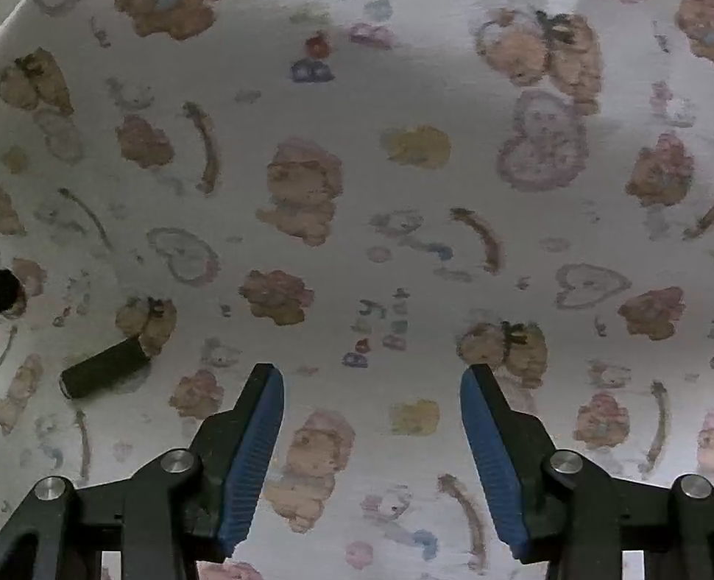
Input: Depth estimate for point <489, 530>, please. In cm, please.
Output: about 14.1 cm
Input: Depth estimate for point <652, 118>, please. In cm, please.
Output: about 10.3 cm
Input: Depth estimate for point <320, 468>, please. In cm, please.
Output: about 16.2 cm
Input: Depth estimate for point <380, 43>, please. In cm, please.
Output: about 9.7 cm
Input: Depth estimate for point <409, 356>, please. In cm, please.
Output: about 18.3 cm
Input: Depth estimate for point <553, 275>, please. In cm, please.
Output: about 15.3 cm
